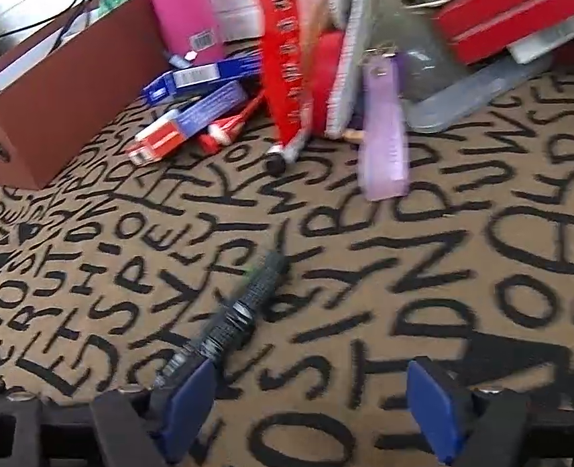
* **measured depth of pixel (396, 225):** 25.1 cm
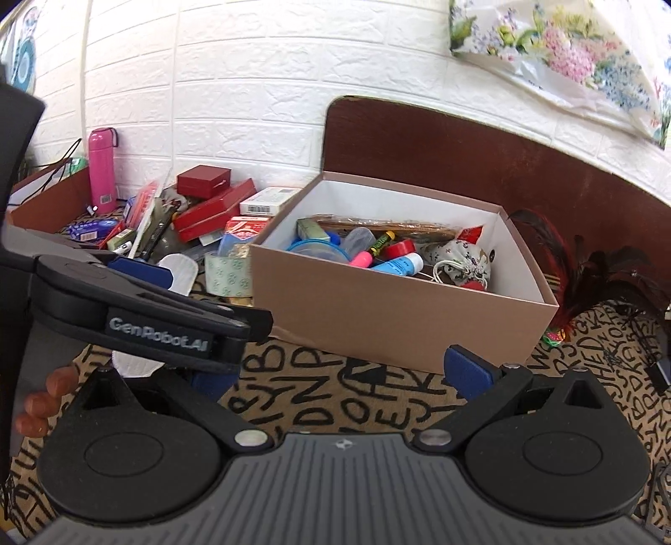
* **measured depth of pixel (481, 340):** 28.3 cm
